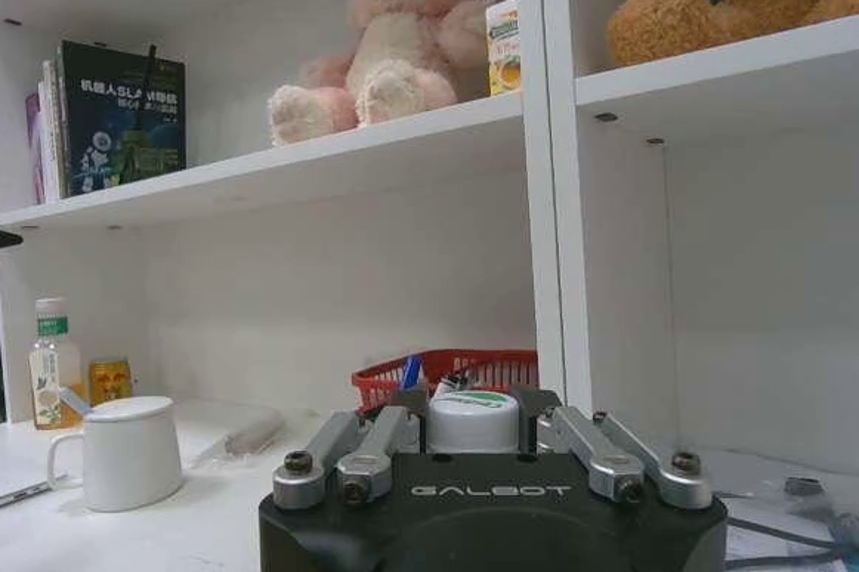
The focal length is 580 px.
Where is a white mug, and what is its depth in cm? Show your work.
Pixel: (126, 454)
Opposite edges: (107, 403), (118, 509)
Apparent span = √((118 - 107)² + (509 - 403)²) = 107 px
Real span ≈ 10.6 cm
Distance = focal length · real span / apparent span = 580 · 10.6 / 107 = 57.5 cm
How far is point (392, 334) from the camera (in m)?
0.792
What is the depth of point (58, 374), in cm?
89.7
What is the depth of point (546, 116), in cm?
39.4
